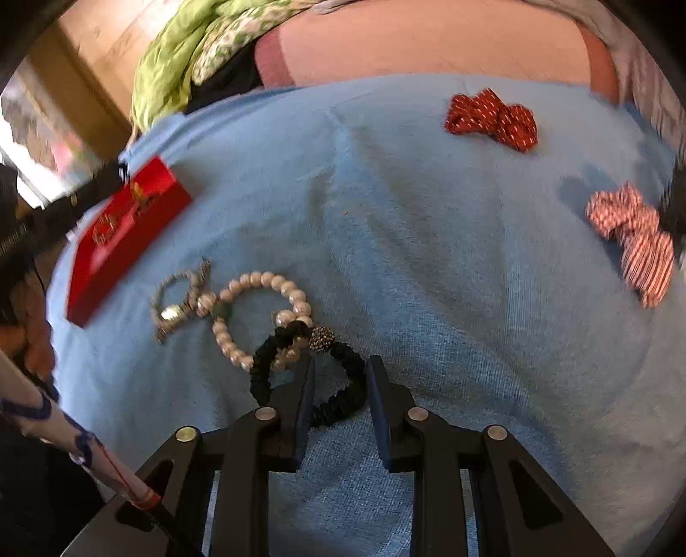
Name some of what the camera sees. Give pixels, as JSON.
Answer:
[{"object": "bigger pearl bracelet", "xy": [266, 281]}]

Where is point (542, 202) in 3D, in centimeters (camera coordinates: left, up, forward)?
(-14.6, 6.6, 13.7)

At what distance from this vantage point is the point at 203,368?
14.7 centimetres

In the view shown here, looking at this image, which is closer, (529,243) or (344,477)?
(344,477)

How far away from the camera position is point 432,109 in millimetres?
230

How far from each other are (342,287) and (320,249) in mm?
34

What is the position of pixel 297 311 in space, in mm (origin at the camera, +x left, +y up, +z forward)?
(22, -9, 144)

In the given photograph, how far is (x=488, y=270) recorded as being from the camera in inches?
5.02

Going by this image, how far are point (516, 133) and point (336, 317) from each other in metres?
0.212

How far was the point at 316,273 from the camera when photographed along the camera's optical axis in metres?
0.159

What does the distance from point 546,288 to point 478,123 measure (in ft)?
0.493

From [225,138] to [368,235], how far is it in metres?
0.351

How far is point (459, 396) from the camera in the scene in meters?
0.102

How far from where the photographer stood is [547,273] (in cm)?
11.5

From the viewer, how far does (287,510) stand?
0.093 m

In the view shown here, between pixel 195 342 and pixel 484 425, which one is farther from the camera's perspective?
pixel 195 342

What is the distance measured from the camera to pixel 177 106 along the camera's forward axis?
485 millimetres

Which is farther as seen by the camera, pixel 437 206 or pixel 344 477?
pixel 437 206
